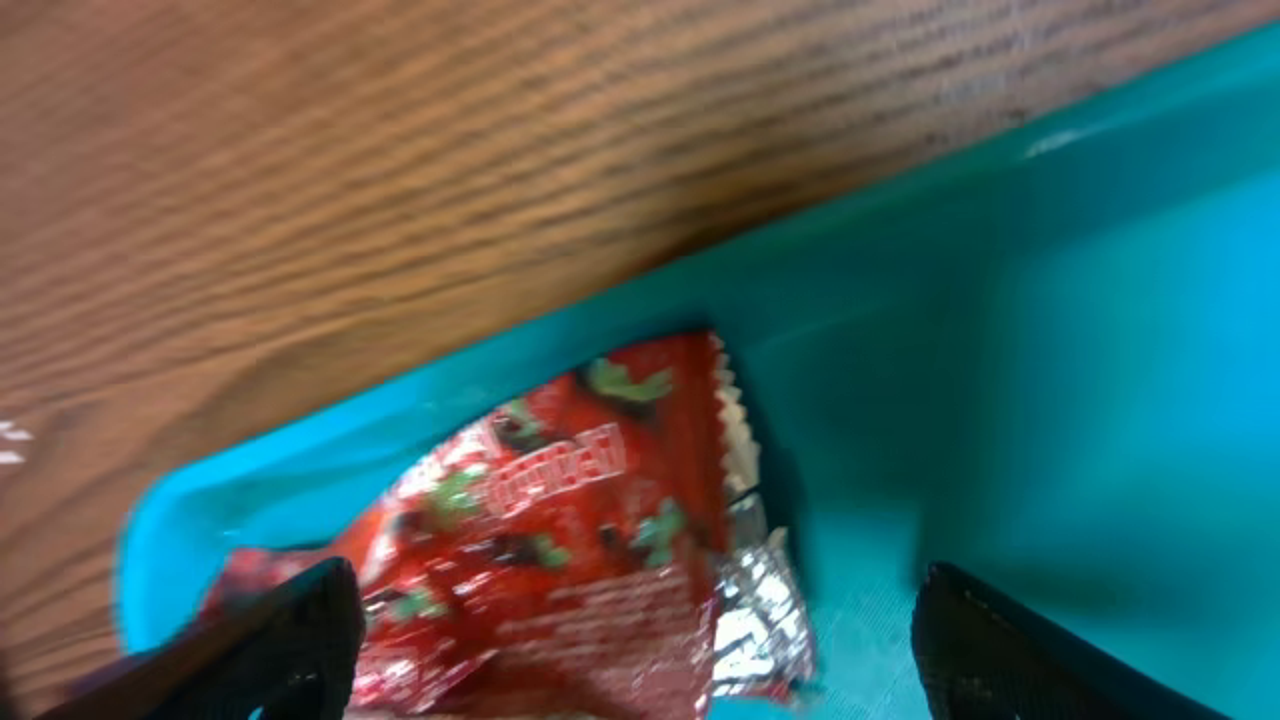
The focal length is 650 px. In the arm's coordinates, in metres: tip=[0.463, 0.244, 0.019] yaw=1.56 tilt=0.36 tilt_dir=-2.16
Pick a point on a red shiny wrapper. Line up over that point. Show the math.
Red shiny wrapper: pixel (581, 539)
Where the gripper would land: (639, 583)
Offset right in the picture ≈ -0.011 m
Offset up in the picture ≈ 0.004 m
Picture right, in the arm's axes = (cos(yaw), sin(yaw)) = (cos(1.56), sin(1.56)) = (0.011, 1.000)
Picture up, in the arm's axes = (-sin(yaw), cos(yaw)) = (-1.000, 0.011)
Move = offset right * picture right + offset up * picture up = -0.011 * (0.011, 1.000) + 0.004 * (-1.000, 0.011) = (-0.004, -0.011) m
Target = tip + move = (0.463, 0.244) + (-0.004, -0.011) = (0.459, 0.233) m
Distance to move = sqrt((-0.004)^2 + (-0.011)^2) = 0.012 m
Already lined up (within 0.02 m)? 0.012 < 0.02, so yes
